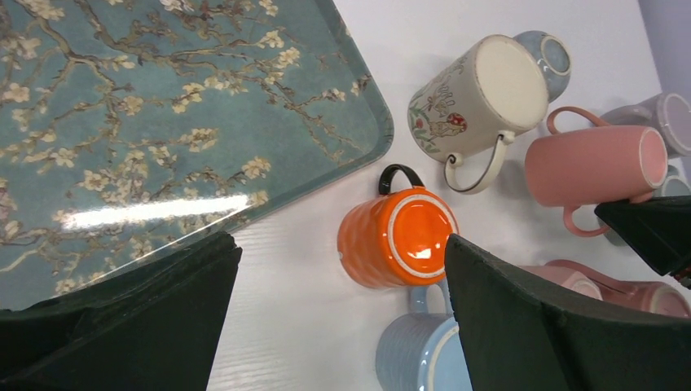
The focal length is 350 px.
Prompt: Asked to hand over the right-hand one of the two as seen in the picture, which would you give, the pink mug located at (598,164) or the cream mug located at (478,106)?
Response: the pink mug

Prompt: Suppose the image is mirrored across its horizontal midline. Is the cream mug located at (478,106) then right or left of centre?
Response: right

Prompt: If a tape measure were stretched from the blue mug located at (420,358) to the pink mug located at (598,164), which way would it unroll in the image, left or right?
Response: right

Prompt: If the photo were flipped upside down, which of the blue mug located at (420,358) or the orange mug located at (397,228) would end up nearer the bottom edge?
Response: the orange mug

